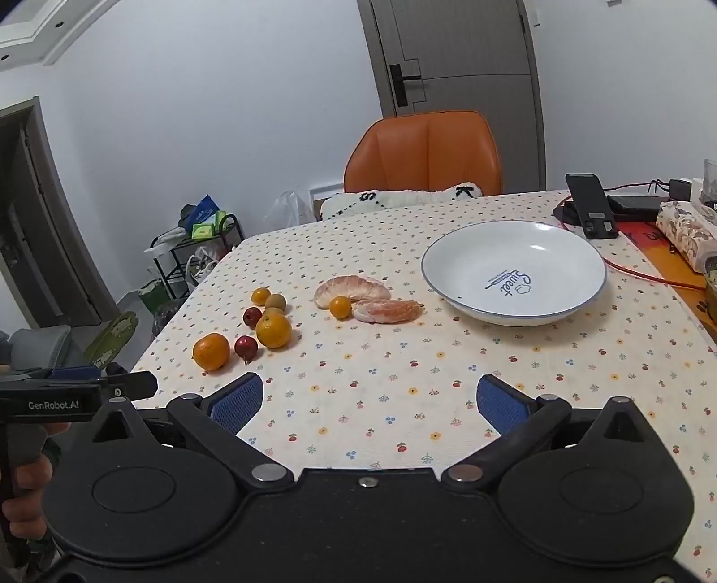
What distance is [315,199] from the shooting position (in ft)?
5.96

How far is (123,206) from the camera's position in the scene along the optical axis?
1922 mm

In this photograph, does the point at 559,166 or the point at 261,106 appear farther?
the point at 261,106

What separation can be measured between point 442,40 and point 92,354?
9.956 ft

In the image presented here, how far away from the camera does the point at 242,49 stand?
1374 mm

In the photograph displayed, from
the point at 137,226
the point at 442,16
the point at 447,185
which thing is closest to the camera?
the point at 447,185

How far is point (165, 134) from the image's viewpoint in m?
1.64

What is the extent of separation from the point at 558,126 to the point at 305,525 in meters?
1.84

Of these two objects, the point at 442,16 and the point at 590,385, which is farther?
the point at 442,16

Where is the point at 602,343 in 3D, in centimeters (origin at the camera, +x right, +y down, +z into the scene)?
(21.5, 4.4, 25.2)

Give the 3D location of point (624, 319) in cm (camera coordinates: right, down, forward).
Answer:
(25.8, 2.3, 26.6)

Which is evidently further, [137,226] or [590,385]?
[137,226]

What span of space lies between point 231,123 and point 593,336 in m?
1.98

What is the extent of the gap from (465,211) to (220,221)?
1.64 meters

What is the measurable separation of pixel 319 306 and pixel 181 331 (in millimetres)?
211

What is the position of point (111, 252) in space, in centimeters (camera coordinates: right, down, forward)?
(-212.5, -35.6, 214.2)

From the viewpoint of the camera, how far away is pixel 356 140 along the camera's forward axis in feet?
5.48

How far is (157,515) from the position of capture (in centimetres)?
3.7

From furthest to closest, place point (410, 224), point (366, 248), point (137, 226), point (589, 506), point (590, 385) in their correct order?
point (137, 226) → point (410, 224) → point (366, 248) → point (590, 385) → point (589, 506)

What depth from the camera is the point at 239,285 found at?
1.641ft

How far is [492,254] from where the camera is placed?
1.308 ft

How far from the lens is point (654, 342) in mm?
229

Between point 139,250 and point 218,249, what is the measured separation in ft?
2.98
